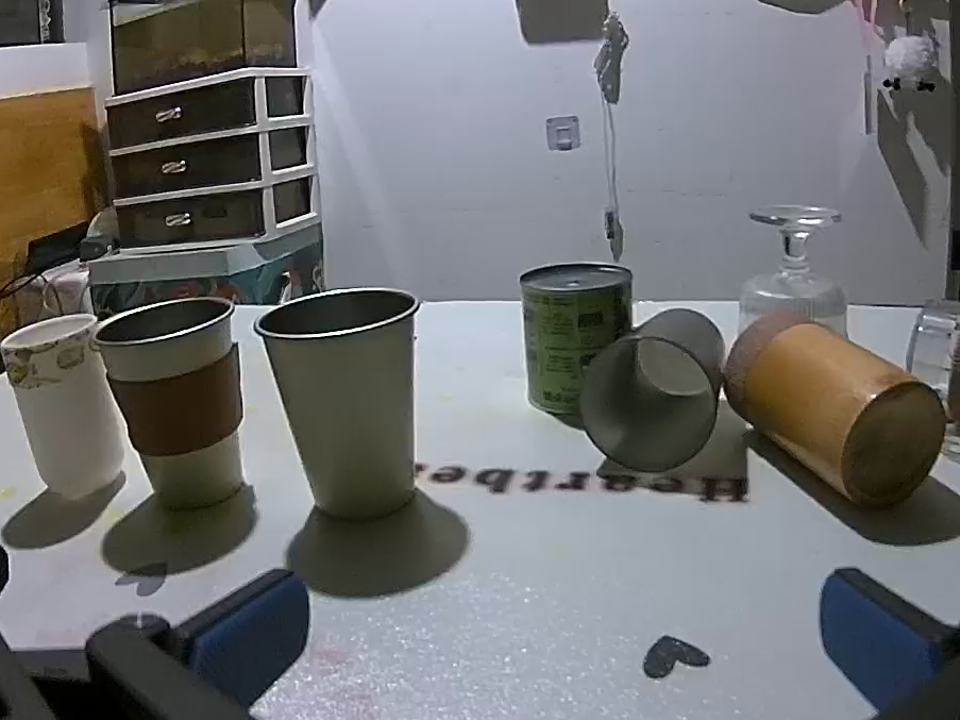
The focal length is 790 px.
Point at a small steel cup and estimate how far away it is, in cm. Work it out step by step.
Pixel: (653, 403)
Opposite edges: (581, 384), (719, 396)
Size in the image = sqrt((719 - 581)^2 + (396 - 384)^2) = 139 px
Real size: about 7.5 cm
Depth = focal length * real size / size in the image = 790 * 7.5 / 139 = 42.6 cm
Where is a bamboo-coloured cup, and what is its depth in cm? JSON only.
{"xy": [842, 419], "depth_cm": 34.5}
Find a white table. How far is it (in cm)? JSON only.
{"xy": [555, 600], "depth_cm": 31.7}
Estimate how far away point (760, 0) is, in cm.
111.0
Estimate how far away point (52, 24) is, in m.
1.277
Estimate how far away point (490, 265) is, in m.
1.358
